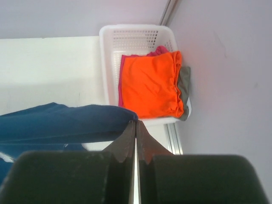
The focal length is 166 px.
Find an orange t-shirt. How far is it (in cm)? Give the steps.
Position in the image: (151, 82)
Edge pixels: (122, 86), (176, 84)
Size in the image = sqrt((176 - 122)**2 + (86 - 84)**2) = 54 px
True size ~ 18.8 cm
Depth = focal length * true size / size in the image = 166 * 18.8 / 54 = 57.8 cm
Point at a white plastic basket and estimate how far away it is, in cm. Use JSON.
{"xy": [136, 36], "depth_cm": 62.4}
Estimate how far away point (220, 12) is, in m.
0.37
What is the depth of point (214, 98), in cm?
42.4
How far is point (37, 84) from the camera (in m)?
0.58
